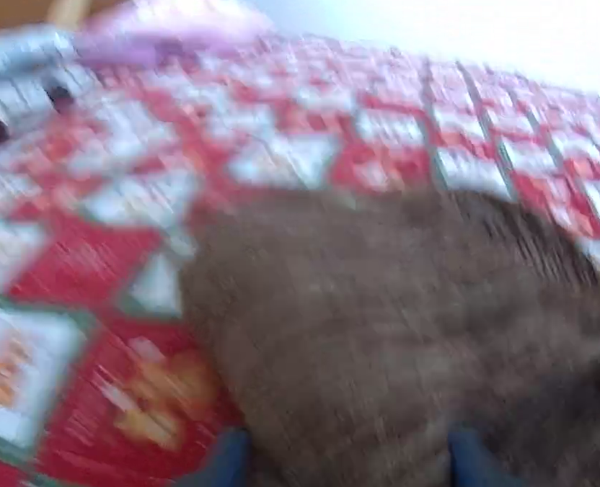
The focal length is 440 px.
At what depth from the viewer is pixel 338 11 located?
6.866 feet

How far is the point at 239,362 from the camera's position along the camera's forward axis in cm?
14.4

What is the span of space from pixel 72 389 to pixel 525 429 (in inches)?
7.53

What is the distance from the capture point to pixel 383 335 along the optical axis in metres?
0.135

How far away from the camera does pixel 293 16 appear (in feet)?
7.045

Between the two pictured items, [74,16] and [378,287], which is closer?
[378,287]

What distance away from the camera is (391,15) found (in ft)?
6.736

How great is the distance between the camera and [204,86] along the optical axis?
0.735 m

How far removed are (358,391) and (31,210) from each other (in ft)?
1.143

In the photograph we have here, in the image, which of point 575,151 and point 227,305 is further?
point 575,151

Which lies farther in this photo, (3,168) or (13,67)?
(13,67)

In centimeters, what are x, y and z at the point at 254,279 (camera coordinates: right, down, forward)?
(-1.7, 1.3, 16.1)

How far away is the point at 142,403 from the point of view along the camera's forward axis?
0.174 metres

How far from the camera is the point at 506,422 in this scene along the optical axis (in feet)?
0.399

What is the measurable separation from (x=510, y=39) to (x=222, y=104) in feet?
6.564

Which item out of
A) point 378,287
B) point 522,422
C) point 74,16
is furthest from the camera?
point 74,16

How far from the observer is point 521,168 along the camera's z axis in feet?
1.547

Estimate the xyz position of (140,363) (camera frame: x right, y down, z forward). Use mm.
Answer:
(-76, 54, 193)

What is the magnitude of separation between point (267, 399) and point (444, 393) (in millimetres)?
53

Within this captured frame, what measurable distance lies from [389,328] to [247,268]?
0.059 metres

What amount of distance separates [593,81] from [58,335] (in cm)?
262.3

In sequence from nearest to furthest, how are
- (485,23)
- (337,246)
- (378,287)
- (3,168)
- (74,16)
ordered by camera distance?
(378,287) < (337,246) < (3,168) < (74,16) < (485,23)

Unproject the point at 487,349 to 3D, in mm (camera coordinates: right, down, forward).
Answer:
(65, 36, 140)
